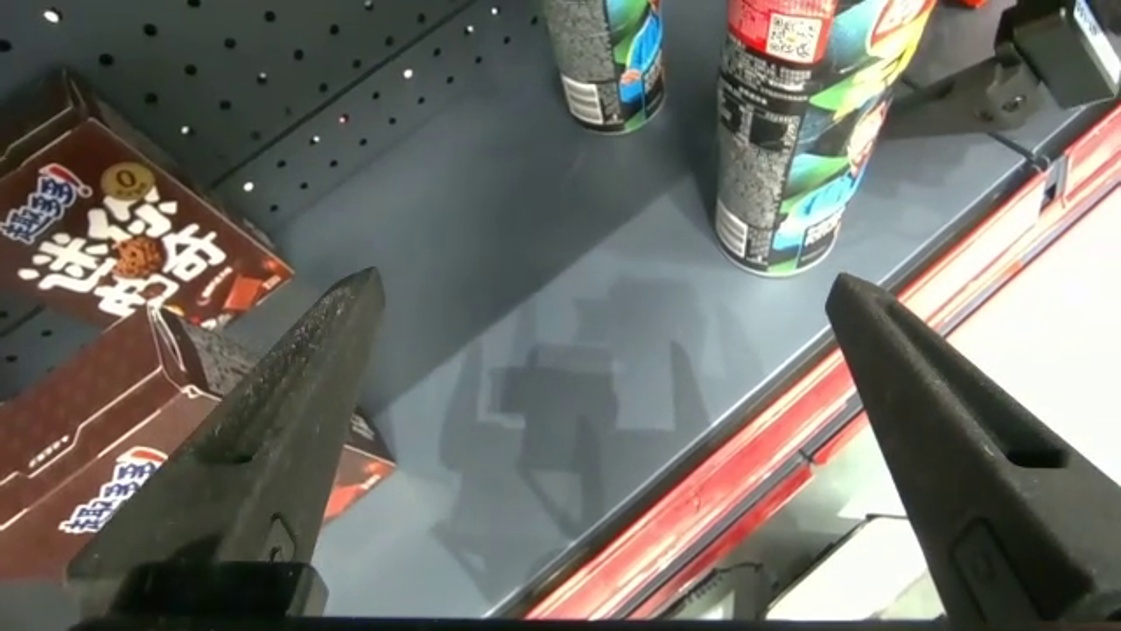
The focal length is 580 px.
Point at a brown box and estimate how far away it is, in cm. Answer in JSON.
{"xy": [118, 244], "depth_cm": 28.4}
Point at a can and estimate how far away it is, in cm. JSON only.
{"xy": [605, 32], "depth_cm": 29.9}
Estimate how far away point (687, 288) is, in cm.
32.3
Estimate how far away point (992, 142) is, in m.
0.329
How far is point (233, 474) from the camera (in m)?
0.076
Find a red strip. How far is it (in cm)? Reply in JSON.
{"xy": [697, 502], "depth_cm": 29.6}
